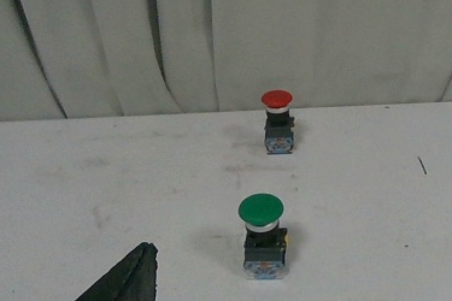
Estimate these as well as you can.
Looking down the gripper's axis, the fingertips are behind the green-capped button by 9 inches.
